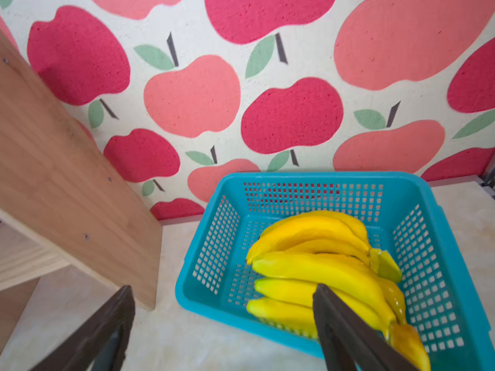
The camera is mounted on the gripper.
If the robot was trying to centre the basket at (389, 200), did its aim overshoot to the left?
yes
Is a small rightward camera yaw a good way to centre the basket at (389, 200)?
yes
